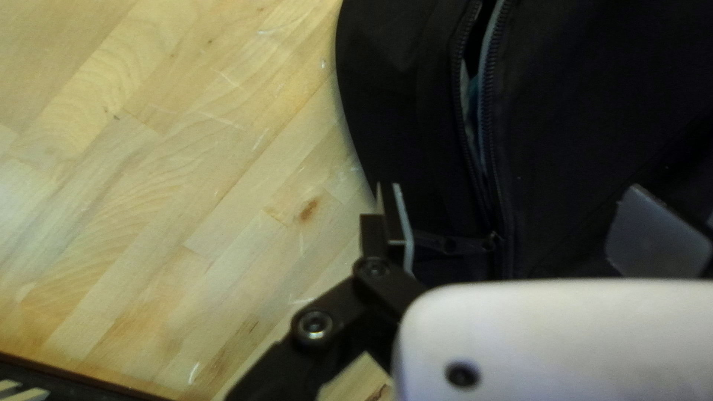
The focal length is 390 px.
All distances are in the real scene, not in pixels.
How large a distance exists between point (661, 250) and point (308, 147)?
0.729 ft

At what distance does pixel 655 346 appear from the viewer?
0.070 meters

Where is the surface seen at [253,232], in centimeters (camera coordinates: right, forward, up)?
(-7.4, 30.4, -3.0)

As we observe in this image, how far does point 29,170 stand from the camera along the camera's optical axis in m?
0.229

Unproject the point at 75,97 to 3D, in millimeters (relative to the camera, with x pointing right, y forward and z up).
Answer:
(-158, 225, 56)

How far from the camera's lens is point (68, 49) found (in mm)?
216

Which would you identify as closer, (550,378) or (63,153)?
(550,378)

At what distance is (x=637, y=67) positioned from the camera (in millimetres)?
265

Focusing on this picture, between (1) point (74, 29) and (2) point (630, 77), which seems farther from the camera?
(2) point (630, 77)

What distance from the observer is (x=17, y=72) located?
0.690 ft

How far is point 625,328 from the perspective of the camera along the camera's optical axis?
76 mm

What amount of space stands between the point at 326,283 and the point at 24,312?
21.6 centimetres

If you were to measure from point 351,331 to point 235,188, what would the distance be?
20.1 centimetres

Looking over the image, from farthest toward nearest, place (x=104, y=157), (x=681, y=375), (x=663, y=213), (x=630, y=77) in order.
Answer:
(x=630, y=77)
(x=104, y=157)
(x=663, y=213)
(x=681, y=375)

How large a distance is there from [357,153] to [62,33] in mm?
197

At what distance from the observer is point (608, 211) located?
0.286 m

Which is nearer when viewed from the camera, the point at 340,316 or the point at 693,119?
the point at 340,316

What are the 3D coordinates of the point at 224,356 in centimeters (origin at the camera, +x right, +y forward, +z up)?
(-10.7, 33.5, -13.9)

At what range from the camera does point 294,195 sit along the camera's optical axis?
0.307 m

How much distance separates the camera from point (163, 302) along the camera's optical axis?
0.294 m

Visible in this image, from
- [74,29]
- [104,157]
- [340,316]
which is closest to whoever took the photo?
[340,316]

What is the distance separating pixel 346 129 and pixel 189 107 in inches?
4.50

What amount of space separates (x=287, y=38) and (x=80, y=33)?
4.66 inches
